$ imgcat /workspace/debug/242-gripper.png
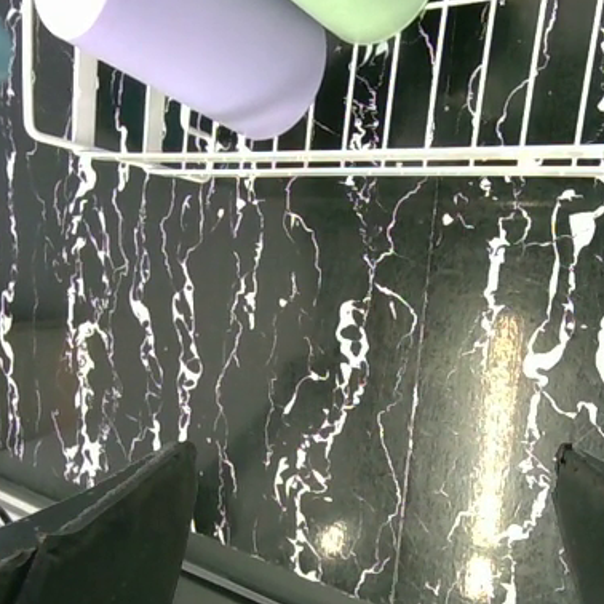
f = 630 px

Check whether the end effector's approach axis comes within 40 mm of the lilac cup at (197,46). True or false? false
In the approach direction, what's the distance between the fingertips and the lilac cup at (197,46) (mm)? roughly 232 mm
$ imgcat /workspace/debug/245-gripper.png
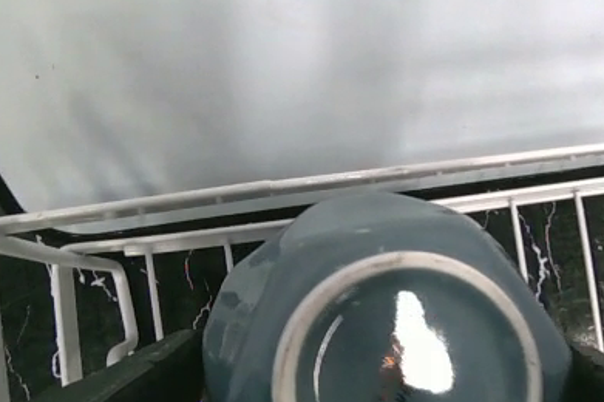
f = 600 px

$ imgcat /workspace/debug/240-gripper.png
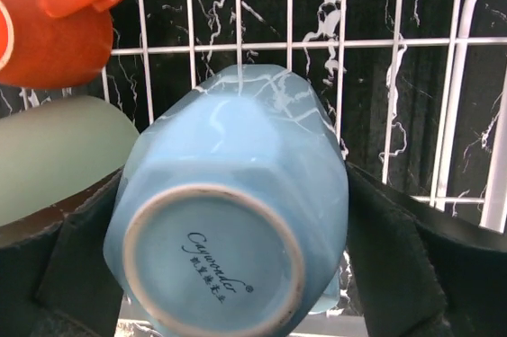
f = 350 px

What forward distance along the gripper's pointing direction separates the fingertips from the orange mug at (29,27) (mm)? roughly 44 mm
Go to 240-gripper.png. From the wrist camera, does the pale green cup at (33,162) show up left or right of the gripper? left
